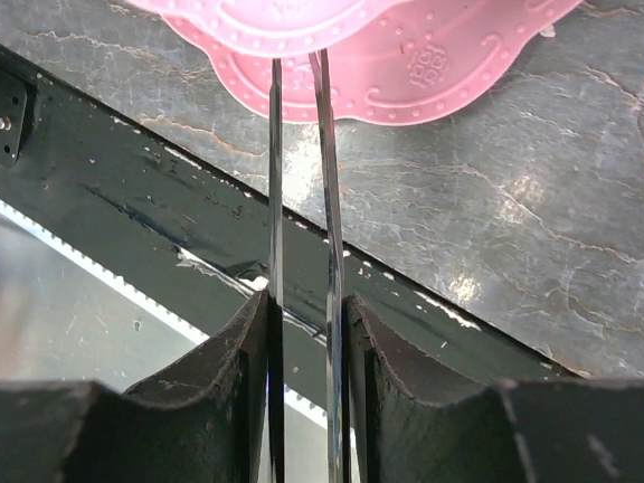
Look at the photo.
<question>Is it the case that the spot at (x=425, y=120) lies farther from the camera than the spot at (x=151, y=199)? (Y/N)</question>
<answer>N</answer>
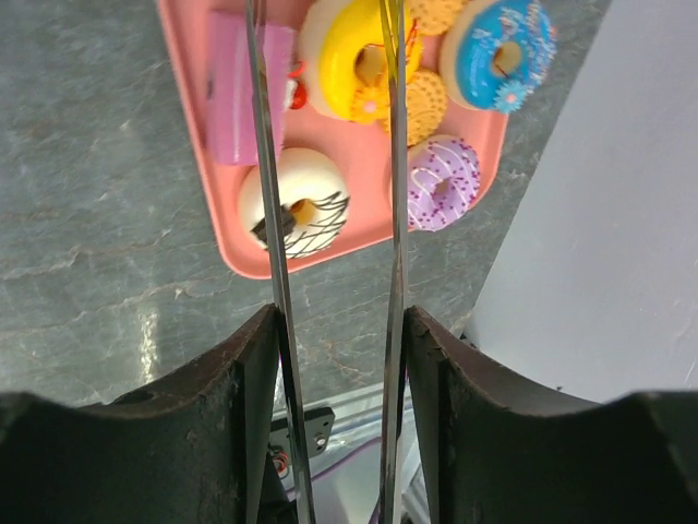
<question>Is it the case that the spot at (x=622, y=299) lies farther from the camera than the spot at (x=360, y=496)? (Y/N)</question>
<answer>N</answer>
